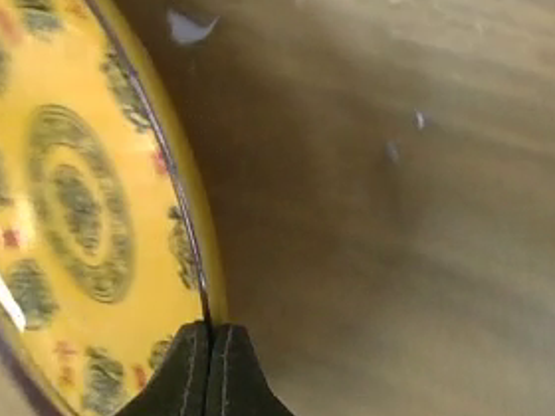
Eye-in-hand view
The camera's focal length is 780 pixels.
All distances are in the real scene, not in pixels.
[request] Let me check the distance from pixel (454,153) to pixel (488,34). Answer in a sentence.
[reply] The distance separating pixel (454,153) and pixel (488,34) is roughly 2.7 centimeters.
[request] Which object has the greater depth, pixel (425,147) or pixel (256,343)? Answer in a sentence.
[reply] Comparing pixel (256,343) and pixel (425,147), the more distant object is pixel (256,343).
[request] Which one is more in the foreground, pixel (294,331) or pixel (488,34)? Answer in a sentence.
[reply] Pixel (294,331) and pixel (488,34) differ in depth, and the closer of them is pixel (488,34).
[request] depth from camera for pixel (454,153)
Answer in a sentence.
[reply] Pixel (454,153) lies at roughly 17.7 centimeters from the camera.
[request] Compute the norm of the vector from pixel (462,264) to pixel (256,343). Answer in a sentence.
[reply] Measured point to point, pixel (462,264) and pixel (256,343) are 6.5 centimeters apart.
